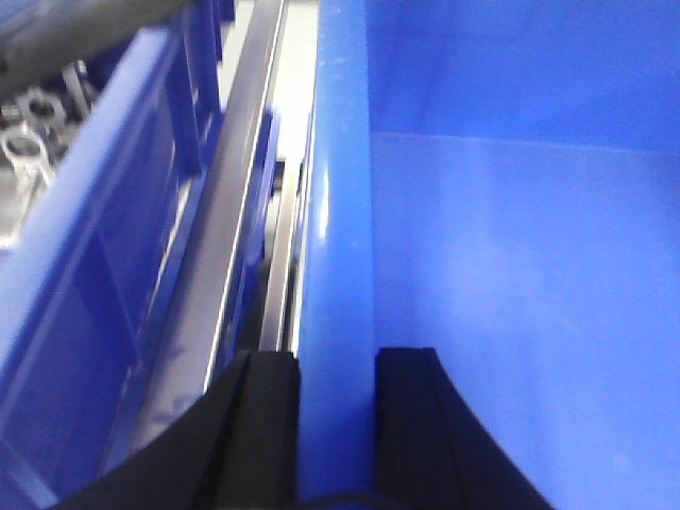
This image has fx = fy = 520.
The camera depth at the spot at (171, 275) is 366mm.
The camera's distance to the spot at (197, 383) is greater than its distance to the spot at (497, 385) by 45mm.
Looking through the camera, the spot at (554, 130) is about 337mm away.
Comparing how far the spot at (506, 404) and the spot at (311, 198) are from the camera, the farther is the spot at (506, 404).
Measured from the camera, the spot at (48, 459) is 204mm away.
